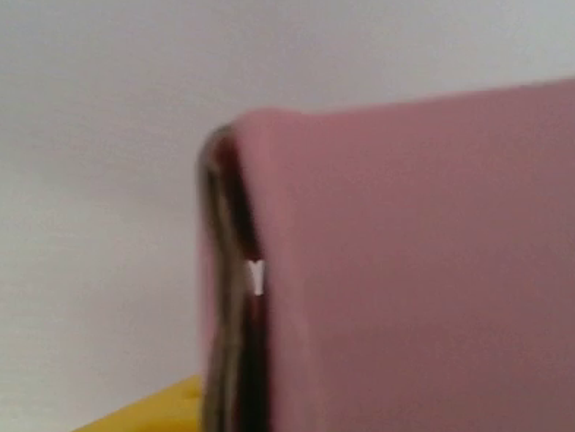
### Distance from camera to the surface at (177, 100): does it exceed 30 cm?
No

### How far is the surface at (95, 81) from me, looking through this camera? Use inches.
Approx. 8.9 in

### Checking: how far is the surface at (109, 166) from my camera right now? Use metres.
Approx. 0.225 m

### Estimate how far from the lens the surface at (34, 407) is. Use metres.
Approx. 0.201 m

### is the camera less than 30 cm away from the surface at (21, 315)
Yes

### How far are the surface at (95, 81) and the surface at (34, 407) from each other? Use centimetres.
Approx. 12.4 cm

